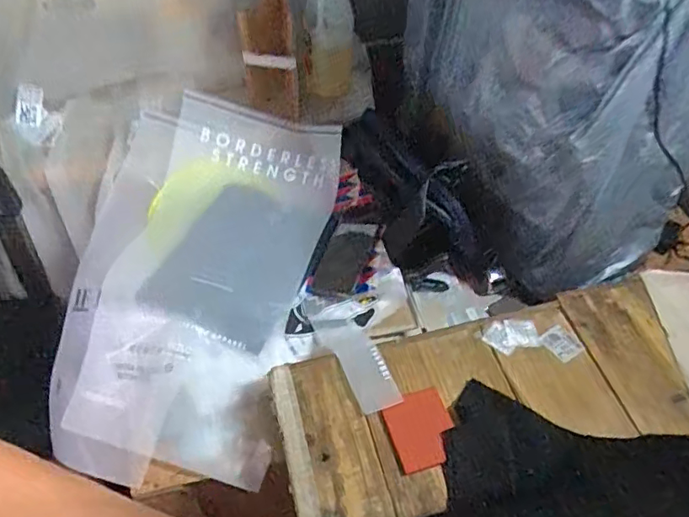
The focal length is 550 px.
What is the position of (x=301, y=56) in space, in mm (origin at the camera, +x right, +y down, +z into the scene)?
(-81, -383, 1047)

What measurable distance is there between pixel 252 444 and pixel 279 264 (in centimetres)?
30.0

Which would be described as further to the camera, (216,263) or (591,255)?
(216,263)

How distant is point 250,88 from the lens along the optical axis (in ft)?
3.529

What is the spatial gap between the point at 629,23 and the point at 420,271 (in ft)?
1.415

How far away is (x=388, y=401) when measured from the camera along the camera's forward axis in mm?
689

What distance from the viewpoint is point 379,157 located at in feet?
3.188

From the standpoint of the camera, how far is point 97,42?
0.984 meters

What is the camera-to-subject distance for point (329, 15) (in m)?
0.982

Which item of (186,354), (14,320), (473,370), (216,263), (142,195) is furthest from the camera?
(14,320)

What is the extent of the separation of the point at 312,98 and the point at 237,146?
0.186 meters

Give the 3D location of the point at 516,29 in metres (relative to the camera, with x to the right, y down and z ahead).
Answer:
(0.222, -0.296, 0.711)

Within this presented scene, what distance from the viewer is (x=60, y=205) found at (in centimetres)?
98.8

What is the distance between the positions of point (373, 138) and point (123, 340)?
52.8 centimetres

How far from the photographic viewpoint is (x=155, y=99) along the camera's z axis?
1008mm

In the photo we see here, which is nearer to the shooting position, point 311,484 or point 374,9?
point 311,484

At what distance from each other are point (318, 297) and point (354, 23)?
0.528 m

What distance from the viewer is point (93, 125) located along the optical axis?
1095 mm

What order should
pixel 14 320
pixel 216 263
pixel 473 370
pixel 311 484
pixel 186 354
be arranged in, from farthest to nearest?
pixel 14 320 > pixel 216 263 > pixel 186 354 > pixel 473 370 > pixel 311 484

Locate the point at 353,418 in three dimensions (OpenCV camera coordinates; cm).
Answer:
(1.1, 19.7, 67.9)

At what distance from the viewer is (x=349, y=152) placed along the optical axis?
0.970 meters

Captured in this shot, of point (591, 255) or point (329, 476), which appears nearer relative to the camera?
point (329, 476)

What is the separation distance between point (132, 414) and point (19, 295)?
0.484 meters
